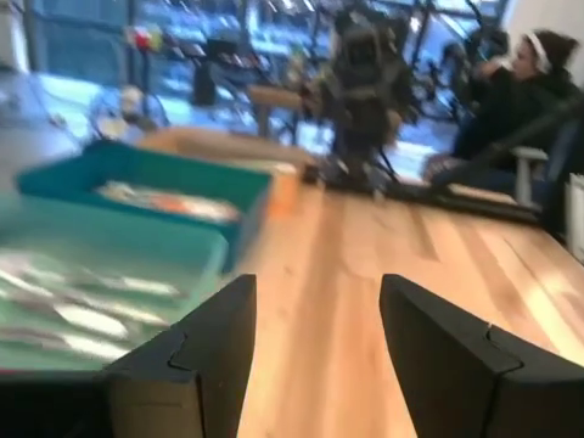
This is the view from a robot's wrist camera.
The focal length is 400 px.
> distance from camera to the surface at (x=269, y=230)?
54.0 centimetres from the camera.
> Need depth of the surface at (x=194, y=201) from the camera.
It's 56.2 centimetres away.
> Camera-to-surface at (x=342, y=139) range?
72.0 centimetres.
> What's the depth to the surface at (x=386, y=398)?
It's 30.5 centimetres away.
